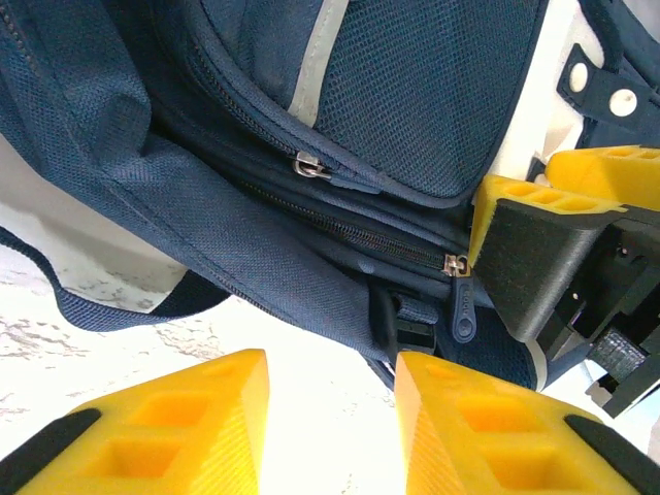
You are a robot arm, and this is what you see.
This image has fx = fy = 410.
**I want to know how far pixel (x=543, y=209) is from the camera.**
Around 139 millimeters.

**depth check: pixel (x=398, y=325) vs pixel (x=336, y=344), which is farther**
Pixel (x=336, y=344).

**Between pixel (x=541, y=80) and pixel (x=361, y=335), which is further from where the shot was taken?**
Pixel (x=541, y=80).

